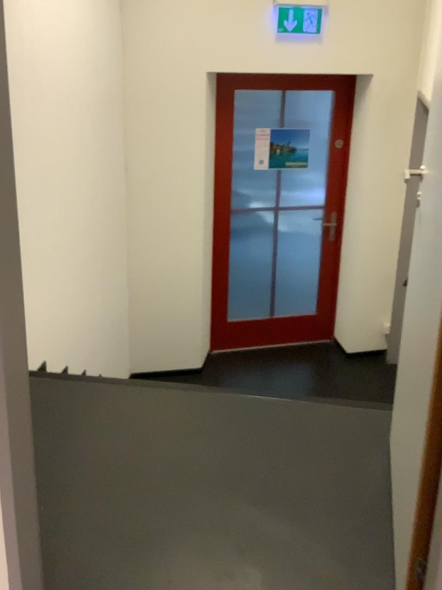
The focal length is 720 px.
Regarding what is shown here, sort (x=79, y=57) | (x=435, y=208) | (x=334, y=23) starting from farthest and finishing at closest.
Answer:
(x=334, y=23), (x=79, y=57), (x=435, y=208)

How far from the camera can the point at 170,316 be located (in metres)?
4.98

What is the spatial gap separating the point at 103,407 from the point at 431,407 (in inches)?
62.2

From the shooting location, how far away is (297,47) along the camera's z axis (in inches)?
177

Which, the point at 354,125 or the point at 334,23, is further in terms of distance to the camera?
the point at 354,125

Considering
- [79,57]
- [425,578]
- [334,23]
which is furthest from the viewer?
[334,23]

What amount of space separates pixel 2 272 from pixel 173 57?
3213mm

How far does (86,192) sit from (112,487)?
1.90 metres

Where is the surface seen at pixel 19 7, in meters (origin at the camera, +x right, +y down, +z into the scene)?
(-0.80, -1.13, 2.82)

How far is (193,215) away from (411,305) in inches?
115

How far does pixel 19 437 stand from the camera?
1.59 m

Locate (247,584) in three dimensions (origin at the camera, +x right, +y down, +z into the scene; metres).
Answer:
(0.07, 0.78, 2.01)

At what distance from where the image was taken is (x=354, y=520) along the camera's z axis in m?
2.26

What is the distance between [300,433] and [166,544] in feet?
2.44

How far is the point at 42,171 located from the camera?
338 centimetres

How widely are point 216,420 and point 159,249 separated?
2.17 meters

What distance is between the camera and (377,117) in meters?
4.84

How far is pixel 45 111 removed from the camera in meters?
3.31

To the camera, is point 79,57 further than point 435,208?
Yes

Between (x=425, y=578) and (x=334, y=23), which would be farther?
(x=334, y=23)

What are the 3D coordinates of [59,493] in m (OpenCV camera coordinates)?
(-0.51, 0.63, 2.36)

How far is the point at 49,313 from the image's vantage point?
3680 mm

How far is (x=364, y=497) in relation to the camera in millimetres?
2362
